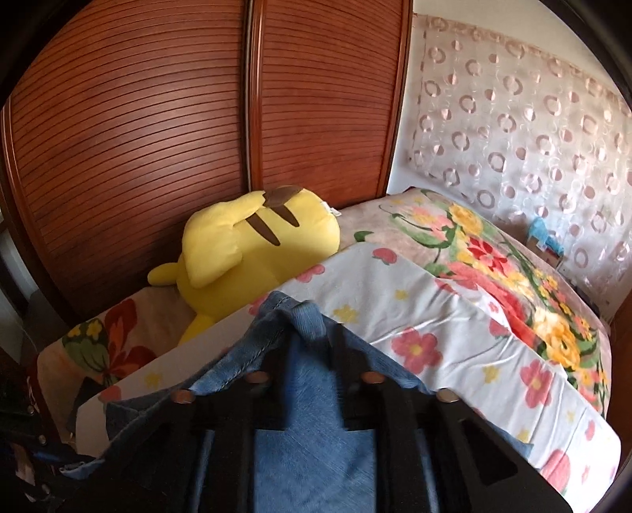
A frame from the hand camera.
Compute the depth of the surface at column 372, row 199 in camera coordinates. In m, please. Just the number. 1.088
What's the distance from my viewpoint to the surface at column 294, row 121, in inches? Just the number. 23.7
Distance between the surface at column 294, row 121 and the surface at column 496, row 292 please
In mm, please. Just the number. 869
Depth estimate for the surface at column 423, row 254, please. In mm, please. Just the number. 785
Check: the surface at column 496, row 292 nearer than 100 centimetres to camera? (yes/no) yes
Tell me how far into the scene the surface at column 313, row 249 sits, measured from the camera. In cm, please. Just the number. 52.1
